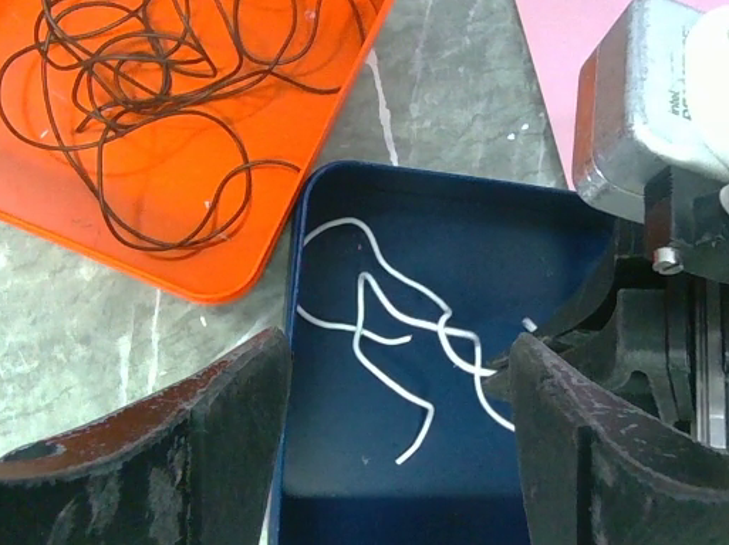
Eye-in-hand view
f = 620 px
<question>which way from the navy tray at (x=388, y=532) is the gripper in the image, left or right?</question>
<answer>right</answer>
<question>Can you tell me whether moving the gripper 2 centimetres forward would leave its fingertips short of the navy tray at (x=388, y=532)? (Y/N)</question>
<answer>N</answer>
